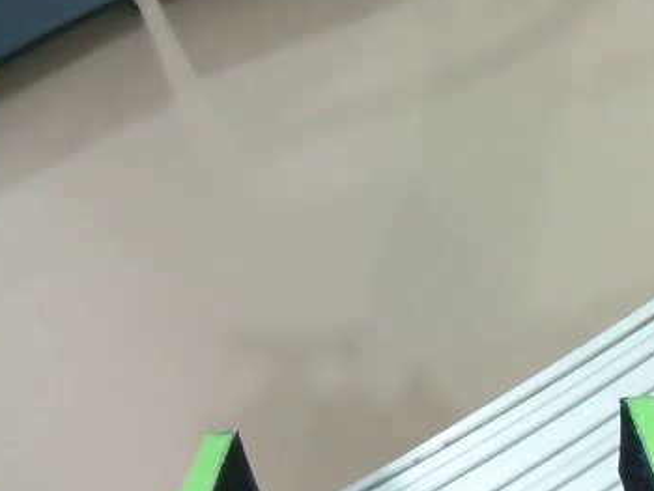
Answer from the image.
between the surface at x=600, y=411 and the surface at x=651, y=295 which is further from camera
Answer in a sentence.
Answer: Comparing the surface at x=651, y=295 and the surface at x=600, y=411, the more distant object is the surface at x=600, y=411.
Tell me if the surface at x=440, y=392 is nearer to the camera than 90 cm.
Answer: Yes
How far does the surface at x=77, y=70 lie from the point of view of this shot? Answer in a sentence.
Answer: From where the picture was taken, the surface at x=77, y=70 is about 48.6 cm away.
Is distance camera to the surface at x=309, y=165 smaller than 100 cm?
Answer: Yes
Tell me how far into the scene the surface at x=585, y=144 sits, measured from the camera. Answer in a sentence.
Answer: By my estimate, the surface at x=585, y=144 is 48.3 cm from the camera.
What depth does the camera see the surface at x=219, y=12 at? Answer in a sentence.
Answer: From where the picture was taken, the surface at x=219, y=12 is about 49.3 cm away.
